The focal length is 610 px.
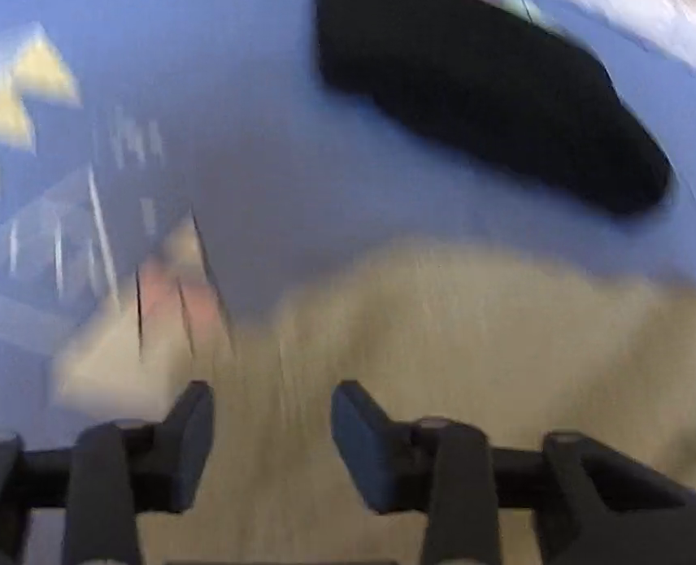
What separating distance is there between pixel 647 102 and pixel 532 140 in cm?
29.3

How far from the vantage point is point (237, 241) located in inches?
10.08

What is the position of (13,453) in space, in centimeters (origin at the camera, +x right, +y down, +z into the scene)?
(-5.2, 2.8, 8.2)

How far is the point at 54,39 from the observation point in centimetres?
29.1

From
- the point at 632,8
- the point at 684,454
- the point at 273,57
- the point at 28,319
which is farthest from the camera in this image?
the point at 632,8

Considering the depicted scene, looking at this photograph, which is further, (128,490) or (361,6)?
(361,6)

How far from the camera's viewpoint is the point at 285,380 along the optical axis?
22.4 cm

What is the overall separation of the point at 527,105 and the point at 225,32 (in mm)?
193

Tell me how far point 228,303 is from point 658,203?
30.8 cm

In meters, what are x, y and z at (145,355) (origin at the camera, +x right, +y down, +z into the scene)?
(-0.072, 0.027, 0.208)

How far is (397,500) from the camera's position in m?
0.097

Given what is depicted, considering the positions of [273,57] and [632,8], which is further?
[632,8]

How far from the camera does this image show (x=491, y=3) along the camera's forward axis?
0.434 m

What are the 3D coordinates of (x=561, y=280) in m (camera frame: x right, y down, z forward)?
(0.119, 0.000, 0.324)

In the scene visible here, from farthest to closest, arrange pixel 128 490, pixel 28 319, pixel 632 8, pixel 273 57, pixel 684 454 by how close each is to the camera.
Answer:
pixel 632 8 → pixel 273 57 → pixel 684 454 → pixel 28 319 → pixel 128 490

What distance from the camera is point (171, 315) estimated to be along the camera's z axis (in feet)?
0.728

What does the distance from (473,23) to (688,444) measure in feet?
1.002

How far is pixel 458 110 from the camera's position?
13.80 inches

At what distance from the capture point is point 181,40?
0.329 meters

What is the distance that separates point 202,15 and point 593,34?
473mm

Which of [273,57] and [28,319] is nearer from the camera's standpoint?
[28,319]

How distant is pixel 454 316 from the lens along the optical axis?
276 mm

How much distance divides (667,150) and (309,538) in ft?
1.593
